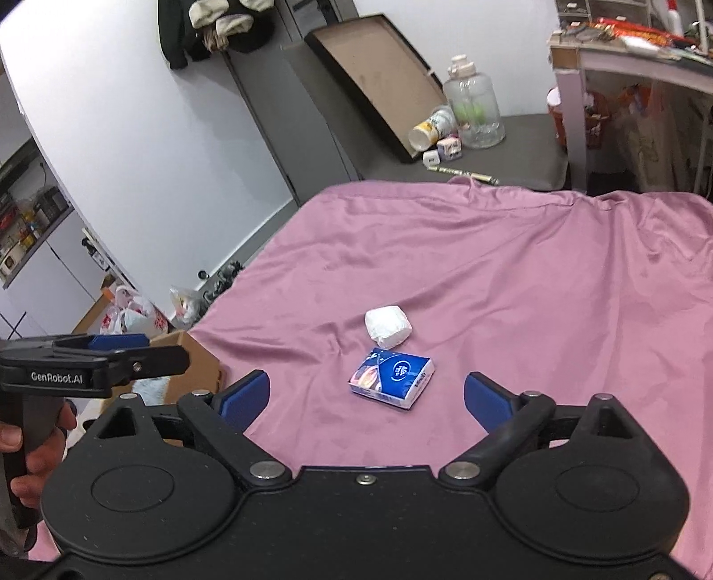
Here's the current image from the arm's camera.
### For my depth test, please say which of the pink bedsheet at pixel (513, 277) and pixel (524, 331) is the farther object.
the pink bedsheet at pixel (513, 277)

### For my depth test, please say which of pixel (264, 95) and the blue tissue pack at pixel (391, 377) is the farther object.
pixel (264, 95)

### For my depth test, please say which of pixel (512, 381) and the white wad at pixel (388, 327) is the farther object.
the white wad at pixel (388, 327)

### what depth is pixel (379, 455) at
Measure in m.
about 0.273 m

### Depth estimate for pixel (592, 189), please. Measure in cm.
about 65.9 cm

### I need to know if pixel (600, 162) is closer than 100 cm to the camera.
yes

